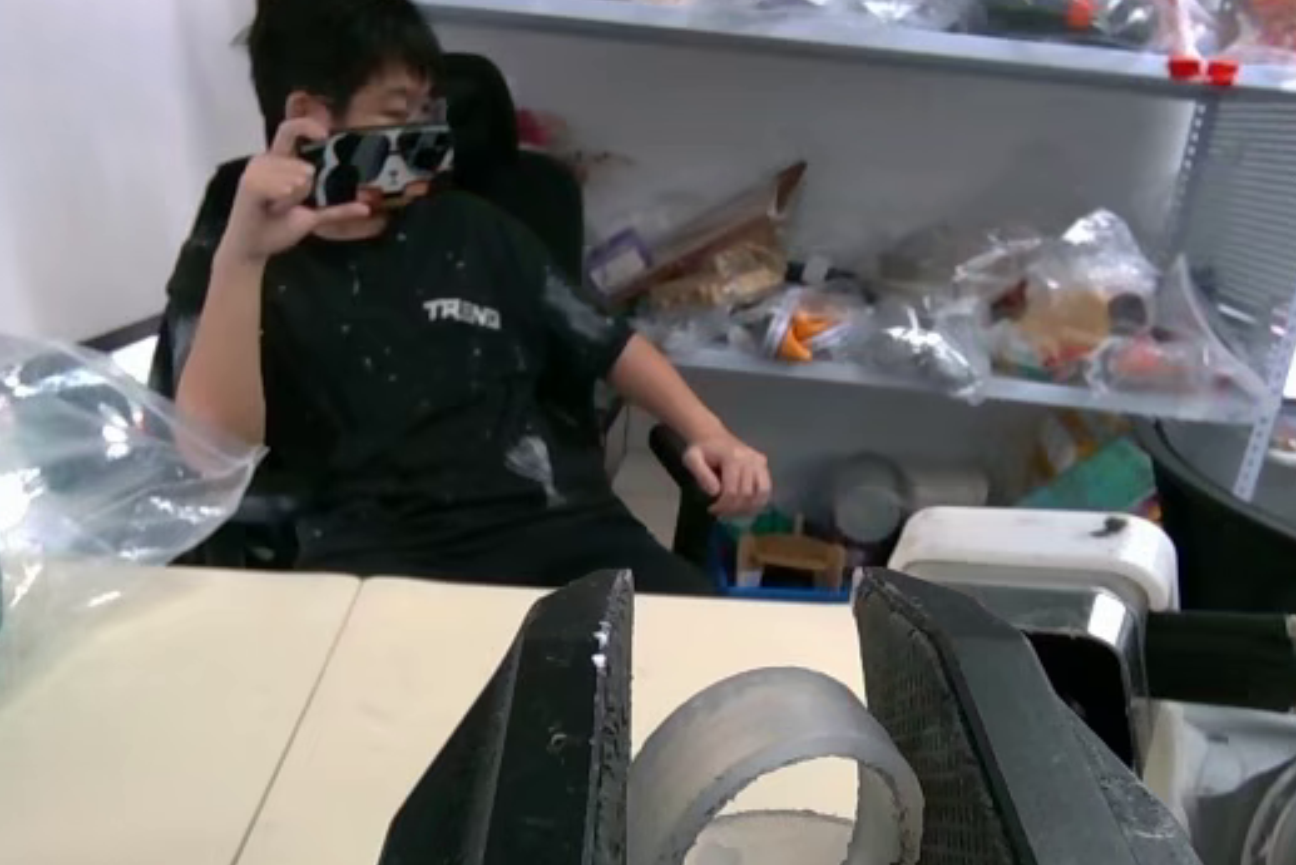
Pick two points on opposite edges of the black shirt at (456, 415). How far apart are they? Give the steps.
True size ≈ 33.2 cm
Endpoints: (396, 217), (492, 531)
Size in the image = √((492 - 396)² + (531 - 217)²) = 328 px
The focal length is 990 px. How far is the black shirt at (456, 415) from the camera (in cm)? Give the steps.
Depth = focal length × true size / size in the image = 990 × 33.2 / 328 = 100.2 cm
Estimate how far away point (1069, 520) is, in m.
0.160
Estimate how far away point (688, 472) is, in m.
1.118
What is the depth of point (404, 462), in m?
1.006
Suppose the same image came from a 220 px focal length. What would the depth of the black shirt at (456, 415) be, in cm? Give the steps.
Depth = focal length × true size / size in the image = 220 × 33.2 / 328 = 22.3 cm
